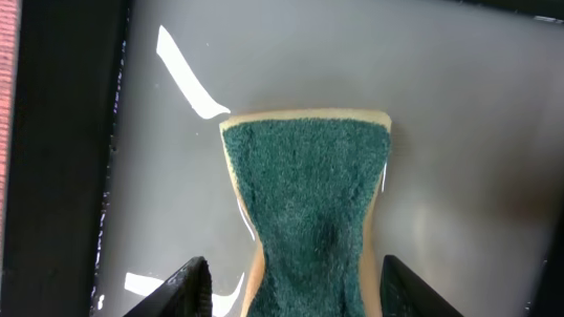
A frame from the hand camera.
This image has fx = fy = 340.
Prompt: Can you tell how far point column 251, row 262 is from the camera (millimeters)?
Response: 139 mm

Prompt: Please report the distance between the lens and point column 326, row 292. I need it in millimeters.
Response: 104 mm

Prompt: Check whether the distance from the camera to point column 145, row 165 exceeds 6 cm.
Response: yes

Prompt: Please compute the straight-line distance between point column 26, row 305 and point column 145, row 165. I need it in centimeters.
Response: 6.0 cm

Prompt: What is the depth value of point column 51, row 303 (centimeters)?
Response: 12.8 cm

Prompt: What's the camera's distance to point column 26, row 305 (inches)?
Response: 4.6 in

